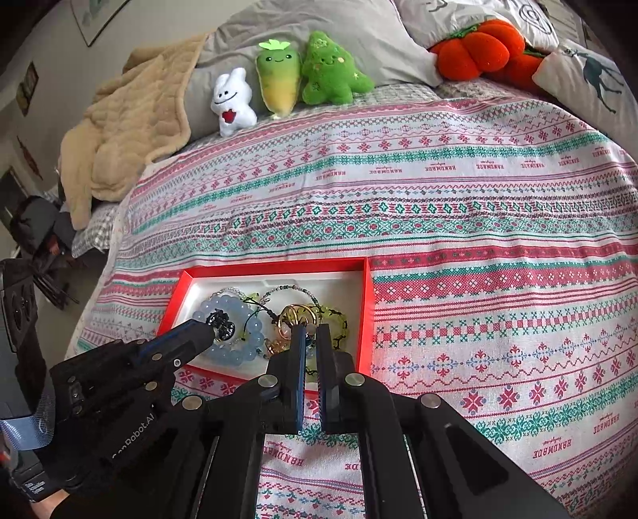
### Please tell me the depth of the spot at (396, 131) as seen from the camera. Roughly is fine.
295 mm

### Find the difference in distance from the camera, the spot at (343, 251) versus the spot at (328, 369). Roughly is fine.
144 mm

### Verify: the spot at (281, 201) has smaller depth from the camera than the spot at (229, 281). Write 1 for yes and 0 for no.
0

